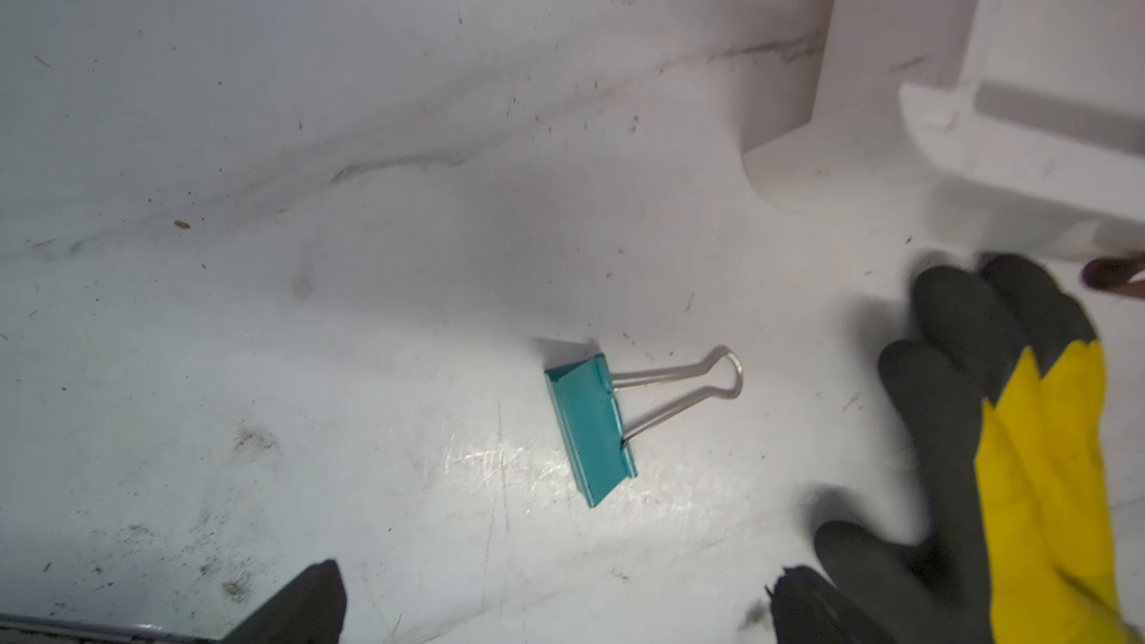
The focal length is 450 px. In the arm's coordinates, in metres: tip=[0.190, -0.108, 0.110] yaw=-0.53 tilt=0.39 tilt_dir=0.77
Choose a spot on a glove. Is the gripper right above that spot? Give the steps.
Glove: at (999, 596)
Where the gripper would land: (541, 440)
Error right in the image ≈ 0.183 m
Error up in the image ≈ -0.057 m
Image right, in the arm's axes = (cos(yaw), sin(yaw)) = (cos(-0.53), sin(-0.53)) = (0.863, -0.506)
Image up, in the arm's axes = (-sin(yaw), cos(yaw)) = (0.506, 0.863)
Move = error right * image right + error up * image up = 0.183 * (0.863, -0.506) + (-0.057) * (0.506, 0.863) = (0.129, -0.142) m
Target = tip + move = (0.190, -0.108) + (0.129, -0.142) = (0.319, -0.250) m
Length of the move = sqrt(0.129^2 + (-0.142)^2) = 0.192 m
Lined up (within 0.02 m)? 0.192 >= 0.02, so no
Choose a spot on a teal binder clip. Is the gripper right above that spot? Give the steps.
Teal binder clip: at (582, 385)
Where the gripper would land: (541, 440)
Error right in the image ≈ 0.015 m
Error up in the image ≈ 0.025 m
Image right, in the arm's axes = (cos(yaw), sin(yaw)) = (cos(-0.53), sin(-0.53)) = (0.863, -0.506)
Image up, in the arm's axes = (-sin(yaw), cos(yaw)) = (0.506, 0.863)
Move = error right * image right + error up * image up = 0.015 * (0.863, -0.506) + 0.025 * (0.506, 0.863) = (0.026, 0.014) m
Target = tip + move = (0.190, -0.108) + (0.026, 0.014) = (0.216, -0.094) m
Length of the move = sqrt(0.026^2 + 0.014^2) = 0.030 m
Lined up (within 0.02 m)? 0.030 >= 0.02, so no
